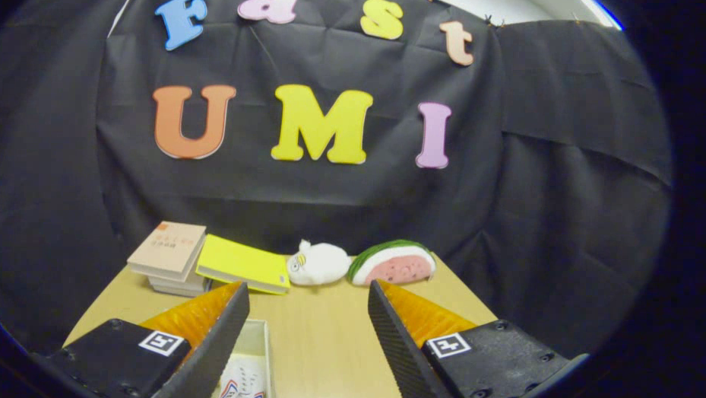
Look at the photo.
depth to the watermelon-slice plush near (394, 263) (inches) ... 28.7
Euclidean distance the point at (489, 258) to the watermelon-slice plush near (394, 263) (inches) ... 26.6
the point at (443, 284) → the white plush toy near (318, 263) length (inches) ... 17.1
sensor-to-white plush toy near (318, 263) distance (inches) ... 27.0
